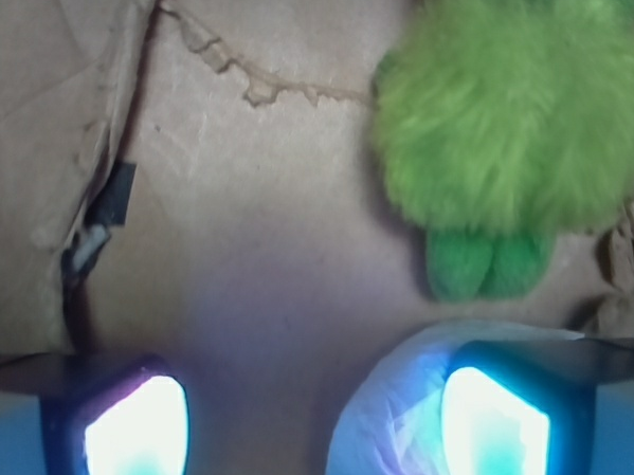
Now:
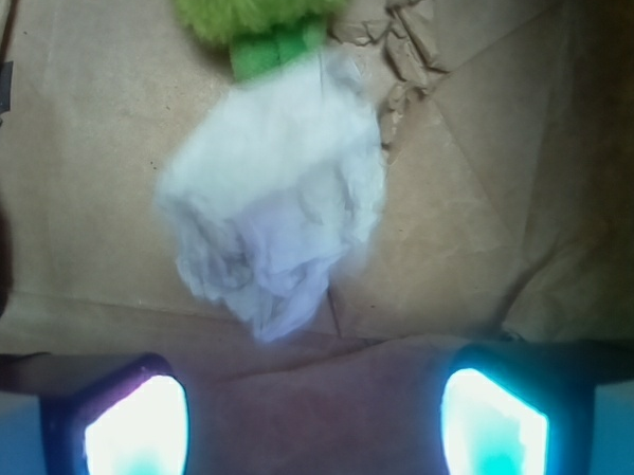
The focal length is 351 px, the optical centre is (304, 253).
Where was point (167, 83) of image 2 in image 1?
[329, 234]
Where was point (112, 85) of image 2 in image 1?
[261, 224]
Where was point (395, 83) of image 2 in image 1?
[598, 286]
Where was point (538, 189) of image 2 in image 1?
out of view
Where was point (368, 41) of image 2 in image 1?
[583, 233]
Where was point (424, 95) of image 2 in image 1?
[626, 307]
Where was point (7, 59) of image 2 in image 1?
[128, 159]
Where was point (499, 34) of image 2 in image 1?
out of view
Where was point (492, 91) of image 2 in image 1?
out of view
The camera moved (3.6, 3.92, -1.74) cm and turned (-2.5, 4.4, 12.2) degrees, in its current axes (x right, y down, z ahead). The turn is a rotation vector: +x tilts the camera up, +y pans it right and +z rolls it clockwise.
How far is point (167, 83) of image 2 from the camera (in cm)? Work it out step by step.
In image 1: (329, 234)
Lens distortion: small
With the camera's turn undone = (329, 234) rotated by (2.5, -4.4, -12.2) degrees = (296, 217)
Disparity in y = 217 - 83 = 134 px
Pixels from centre = 217 - 253 = -36 px
Depth = (focal length * move down - pixels from centre * move ahead) / disparity = (351 * 3.92 - (-36) * (-1.74)) / 134 = (1375.92 - 62.64) / 134 = 1313.28 / 134 = 9.8 cm
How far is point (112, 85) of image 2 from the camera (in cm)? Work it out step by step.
In image 1: (261, 224)
Lens distortion: too large to triangulate
Estimated depth ≈ 9.2 cm
